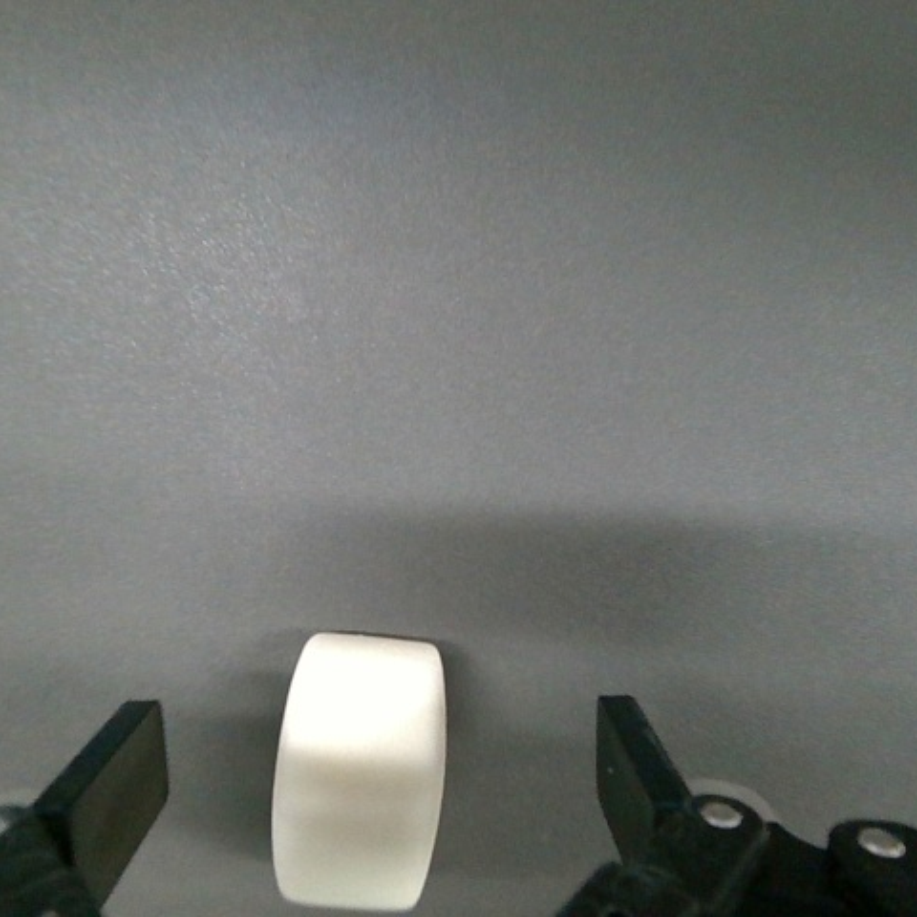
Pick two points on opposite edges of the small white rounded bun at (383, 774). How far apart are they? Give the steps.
Actual span ≈ 3.8 cm
Edges: (276, 764), (444, 781)
Span in the image = √((444 − 276)² + (781 − 764)²) = 169 px
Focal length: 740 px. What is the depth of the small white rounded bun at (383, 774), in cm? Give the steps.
Distance from the camera = focal length × actual span / span in the image = 740 × 3.8 / 169 = 16.6 cm
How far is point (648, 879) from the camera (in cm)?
8.7
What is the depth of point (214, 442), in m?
0.189
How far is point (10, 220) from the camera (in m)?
0.186
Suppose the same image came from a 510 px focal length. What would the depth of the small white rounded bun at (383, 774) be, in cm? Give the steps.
Distance from the camera = focal length × actual span / span in the image = 510 × 3.8 / 169 = 11.5 cm
